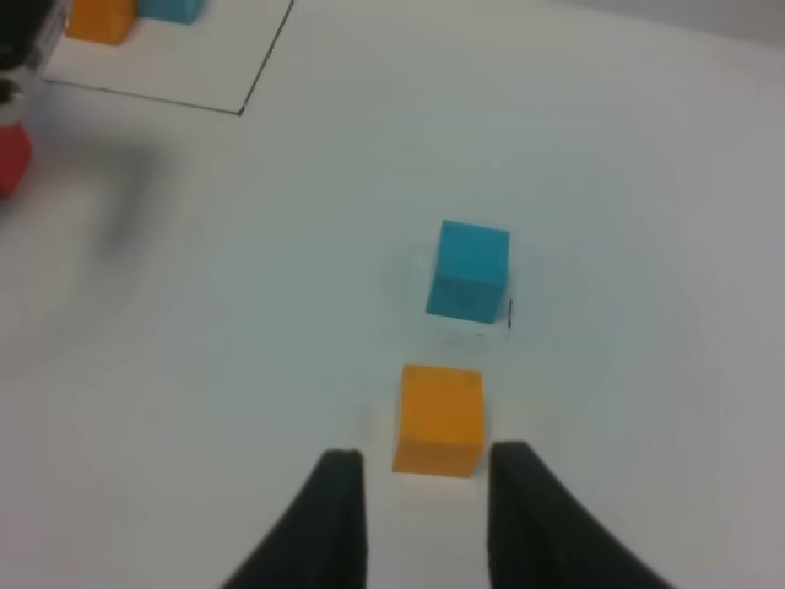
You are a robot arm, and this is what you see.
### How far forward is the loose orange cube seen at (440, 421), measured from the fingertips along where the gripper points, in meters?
Approximately 0.200 m

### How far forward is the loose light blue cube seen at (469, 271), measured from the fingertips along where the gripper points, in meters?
Approximately 0.284 m

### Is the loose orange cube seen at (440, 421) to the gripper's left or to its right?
Right

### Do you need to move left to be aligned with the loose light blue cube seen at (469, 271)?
No

